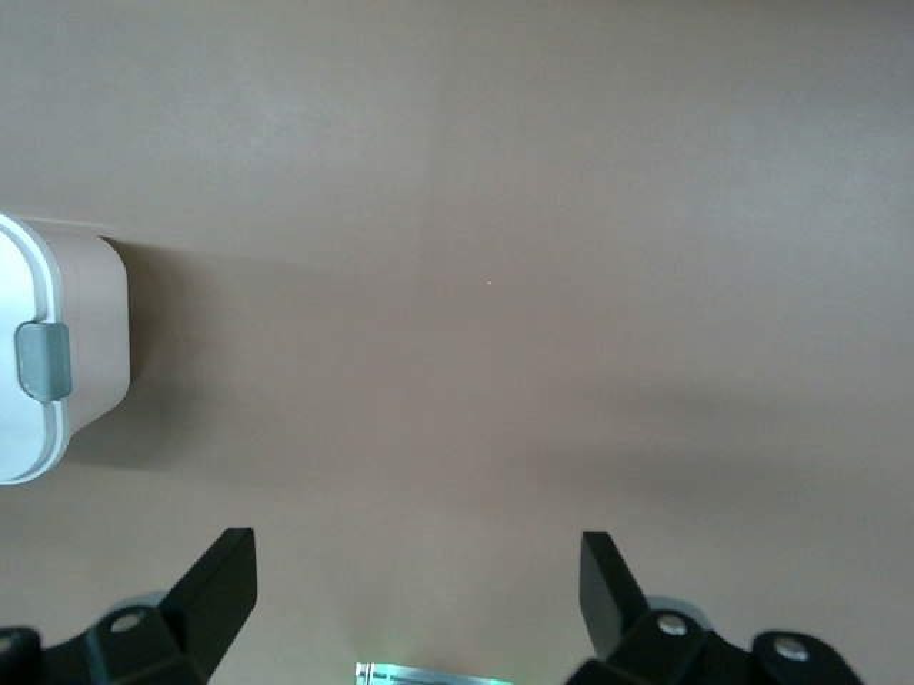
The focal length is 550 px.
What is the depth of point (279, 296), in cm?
58.3
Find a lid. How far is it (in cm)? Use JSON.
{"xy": [36, 381], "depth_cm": 42.8}
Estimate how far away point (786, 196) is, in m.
0.544
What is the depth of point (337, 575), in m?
0.652
